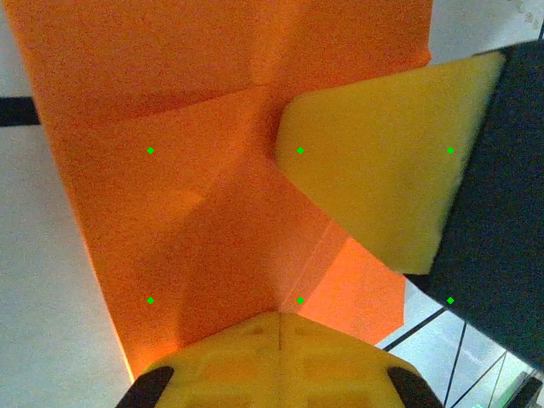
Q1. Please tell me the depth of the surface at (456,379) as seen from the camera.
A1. 21.2 cm

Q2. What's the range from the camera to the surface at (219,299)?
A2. 7.8 cm

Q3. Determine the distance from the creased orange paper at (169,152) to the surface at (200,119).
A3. 0.9 cm

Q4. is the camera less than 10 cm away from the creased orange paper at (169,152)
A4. yes

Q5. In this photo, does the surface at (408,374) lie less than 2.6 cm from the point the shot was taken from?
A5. no

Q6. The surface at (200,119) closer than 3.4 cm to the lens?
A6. no

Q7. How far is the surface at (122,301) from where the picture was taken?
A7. 6.5 cm

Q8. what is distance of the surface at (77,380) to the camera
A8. 6.5 cm

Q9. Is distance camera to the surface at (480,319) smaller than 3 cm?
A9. no

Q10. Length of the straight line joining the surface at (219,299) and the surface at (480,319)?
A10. 5.2 cm

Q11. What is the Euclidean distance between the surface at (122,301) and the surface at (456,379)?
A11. 22.7 cm

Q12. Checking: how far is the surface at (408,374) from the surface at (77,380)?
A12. 6.2 cm

